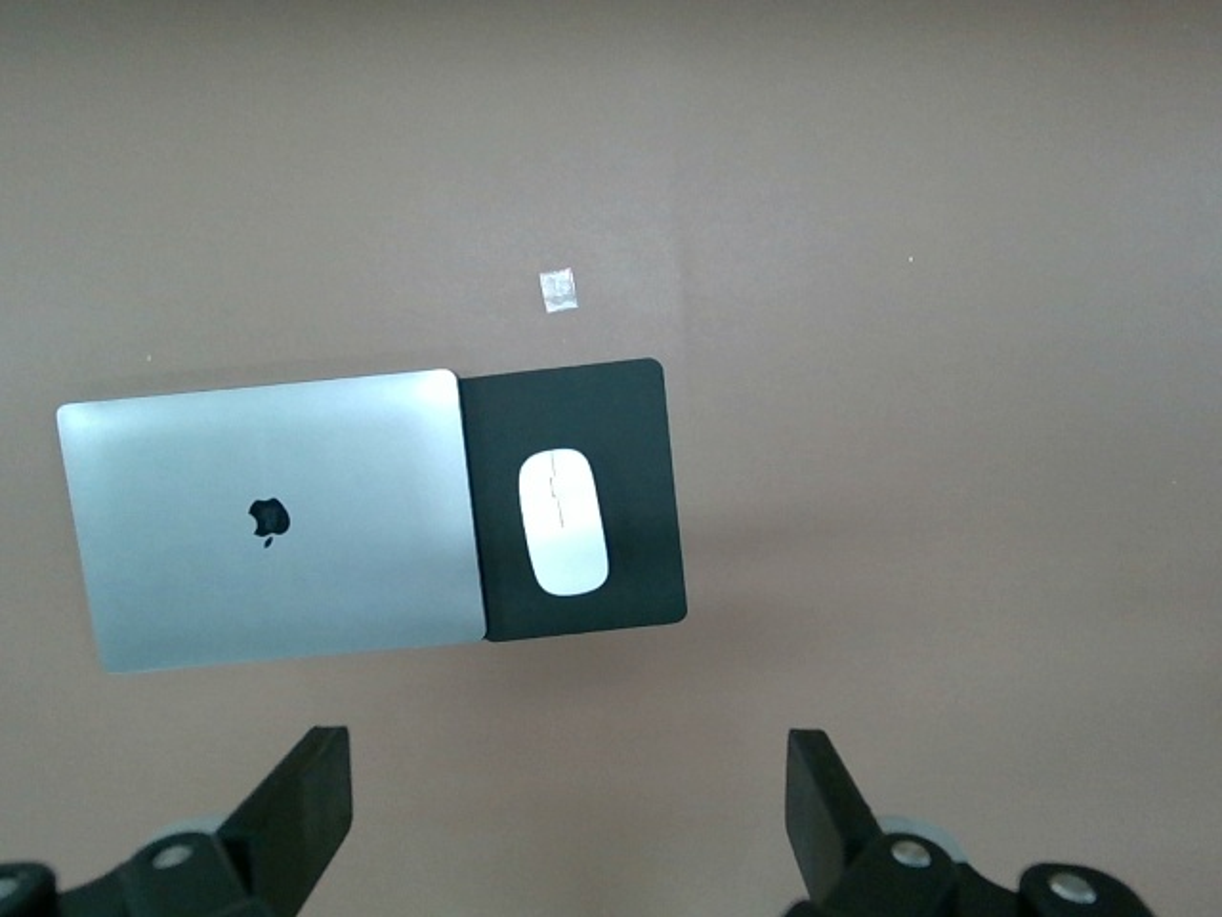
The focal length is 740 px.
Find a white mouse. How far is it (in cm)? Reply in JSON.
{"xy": [558, 495], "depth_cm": 56.1}
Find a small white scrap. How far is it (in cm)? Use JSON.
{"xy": [558, 285], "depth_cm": 54.9}
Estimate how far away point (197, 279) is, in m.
0.55
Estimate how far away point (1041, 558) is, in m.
0.58
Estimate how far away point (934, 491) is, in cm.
57.0
